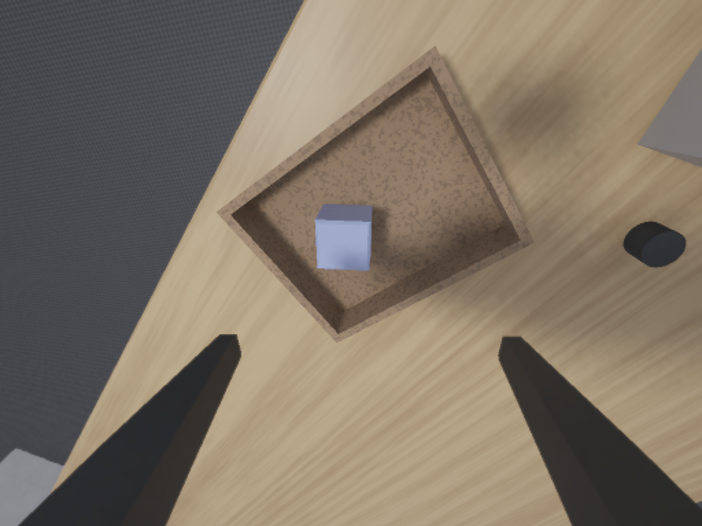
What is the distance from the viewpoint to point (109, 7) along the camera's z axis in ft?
2.696

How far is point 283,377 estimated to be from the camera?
0.874 feet

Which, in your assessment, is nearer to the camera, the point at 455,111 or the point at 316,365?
the point at 455,111

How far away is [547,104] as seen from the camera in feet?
0.505

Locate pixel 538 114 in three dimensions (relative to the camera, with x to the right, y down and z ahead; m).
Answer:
(0.097, -0.077, 0.156)

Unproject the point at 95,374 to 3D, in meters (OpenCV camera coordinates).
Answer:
(-1.151, 0.499, 1.521)

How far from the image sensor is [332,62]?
0.507ft

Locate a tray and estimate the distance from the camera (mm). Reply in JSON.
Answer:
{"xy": [405, 192], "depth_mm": 180}

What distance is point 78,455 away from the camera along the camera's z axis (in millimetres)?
347

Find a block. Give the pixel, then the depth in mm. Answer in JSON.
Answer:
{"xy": [343, 237], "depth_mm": 165}

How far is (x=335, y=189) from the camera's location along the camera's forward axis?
0.183 meters

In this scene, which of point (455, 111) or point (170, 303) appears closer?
point (455, 111)

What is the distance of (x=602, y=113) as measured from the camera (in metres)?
0.153

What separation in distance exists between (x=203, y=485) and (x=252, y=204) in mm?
332

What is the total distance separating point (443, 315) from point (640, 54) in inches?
6.85

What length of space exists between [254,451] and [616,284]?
0.336m

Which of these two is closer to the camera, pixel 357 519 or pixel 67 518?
pixel 67 518

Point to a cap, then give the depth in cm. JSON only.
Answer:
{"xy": [654, 244], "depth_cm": 16.8}

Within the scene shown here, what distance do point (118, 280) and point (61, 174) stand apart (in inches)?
15.70

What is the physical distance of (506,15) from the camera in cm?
13.8
